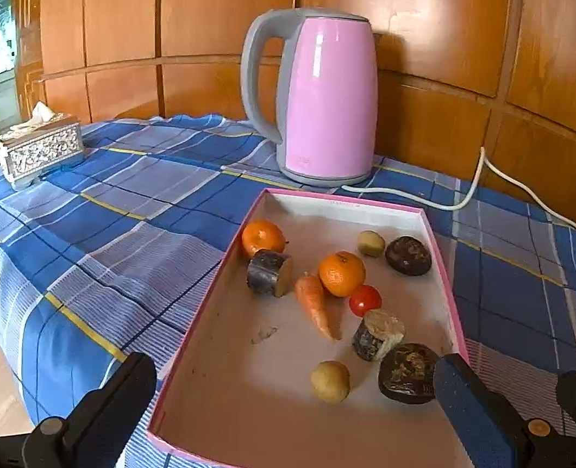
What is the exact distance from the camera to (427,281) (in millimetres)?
297

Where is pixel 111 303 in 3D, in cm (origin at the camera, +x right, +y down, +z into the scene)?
(-15.6, 5.9, 26.1)

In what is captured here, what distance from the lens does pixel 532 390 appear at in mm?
199

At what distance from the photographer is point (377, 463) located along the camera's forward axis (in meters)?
0.161

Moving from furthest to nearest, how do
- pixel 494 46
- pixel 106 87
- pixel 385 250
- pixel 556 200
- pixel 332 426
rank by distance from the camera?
pixel 106 87 → pixel 556 200 → pixel 494 46 → pixel 385 250 → pixel 332 426

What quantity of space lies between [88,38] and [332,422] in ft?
3.821

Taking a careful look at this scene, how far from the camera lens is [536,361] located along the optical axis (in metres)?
0.225

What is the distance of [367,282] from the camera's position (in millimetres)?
299

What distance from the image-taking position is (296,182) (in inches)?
18.55

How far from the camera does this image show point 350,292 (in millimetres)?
266

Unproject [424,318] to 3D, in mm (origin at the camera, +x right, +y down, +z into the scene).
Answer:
(117, 71, 262)

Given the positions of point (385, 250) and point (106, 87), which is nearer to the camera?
point (385, 250)

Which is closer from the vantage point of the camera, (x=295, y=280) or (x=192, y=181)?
(x=295, y=280)

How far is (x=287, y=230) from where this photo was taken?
1.199 feet

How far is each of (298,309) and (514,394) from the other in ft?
0.645

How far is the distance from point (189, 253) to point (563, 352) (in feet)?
1.303

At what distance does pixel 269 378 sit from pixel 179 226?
0.225m

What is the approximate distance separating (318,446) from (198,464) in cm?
7.7

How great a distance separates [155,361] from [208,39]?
689mm

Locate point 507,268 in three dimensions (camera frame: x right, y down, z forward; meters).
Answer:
(0.263, 0.038, 0.338)

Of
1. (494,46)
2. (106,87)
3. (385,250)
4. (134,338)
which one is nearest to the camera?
(134,338)

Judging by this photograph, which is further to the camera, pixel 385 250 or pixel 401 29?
pixel 401 29

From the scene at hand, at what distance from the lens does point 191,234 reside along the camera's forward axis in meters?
0.360
